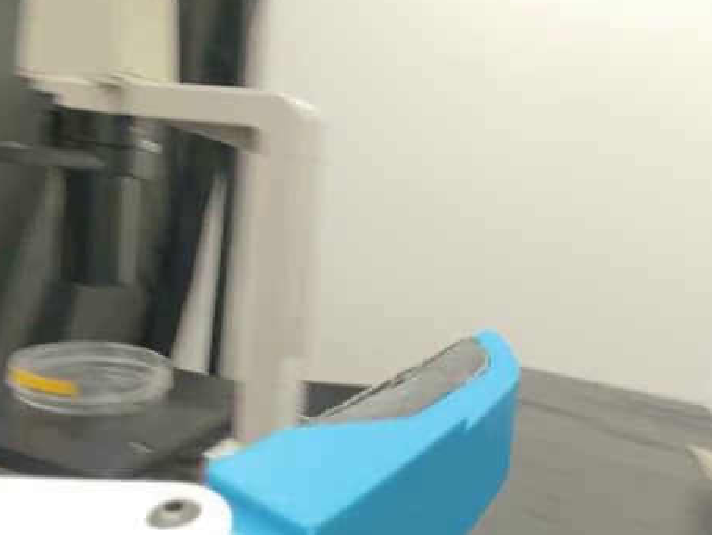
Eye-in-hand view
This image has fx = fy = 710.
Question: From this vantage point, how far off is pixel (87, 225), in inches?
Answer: 17.8 inches

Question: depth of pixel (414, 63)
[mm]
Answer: 1295 millimetres

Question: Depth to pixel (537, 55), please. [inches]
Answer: 47.6 inches

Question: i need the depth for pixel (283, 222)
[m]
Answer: 0.395 metres

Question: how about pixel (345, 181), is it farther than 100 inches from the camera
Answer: no

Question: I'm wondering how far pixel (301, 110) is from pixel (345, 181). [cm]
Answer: 96.9 centimetres

